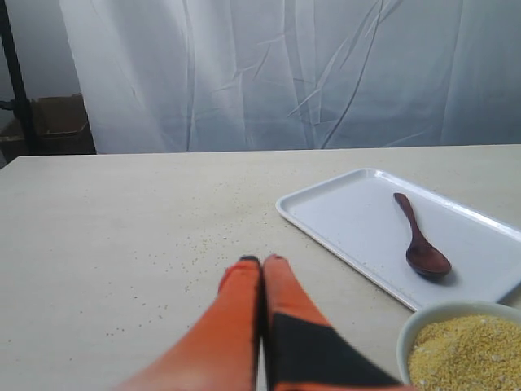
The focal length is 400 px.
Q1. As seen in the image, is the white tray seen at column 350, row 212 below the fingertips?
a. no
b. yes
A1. a

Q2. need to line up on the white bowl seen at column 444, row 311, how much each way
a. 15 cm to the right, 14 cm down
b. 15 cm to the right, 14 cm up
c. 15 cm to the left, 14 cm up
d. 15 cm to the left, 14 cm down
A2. a

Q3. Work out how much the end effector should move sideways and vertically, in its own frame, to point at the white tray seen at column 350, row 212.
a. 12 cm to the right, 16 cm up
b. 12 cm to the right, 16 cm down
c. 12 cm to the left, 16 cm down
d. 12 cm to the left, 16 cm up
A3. b

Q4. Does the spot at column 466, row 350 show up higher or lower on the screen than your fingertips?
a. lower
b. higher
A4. a

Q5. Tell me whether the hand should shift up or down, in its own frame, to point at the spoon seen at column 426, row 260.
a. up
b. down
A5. b

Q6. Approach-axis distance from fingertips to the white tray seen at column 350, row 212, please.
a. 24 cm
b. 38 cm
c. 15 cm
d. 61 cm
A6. b

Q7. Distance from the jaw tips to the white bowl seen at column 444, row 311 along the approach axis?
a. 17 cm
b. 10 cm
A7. a

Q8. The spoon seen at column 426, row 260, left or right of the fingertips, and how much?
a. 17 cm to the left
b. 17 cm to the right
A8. b

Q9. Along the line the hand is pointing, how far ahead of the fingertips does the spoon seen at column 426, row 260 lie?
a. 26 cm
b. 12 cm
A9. a

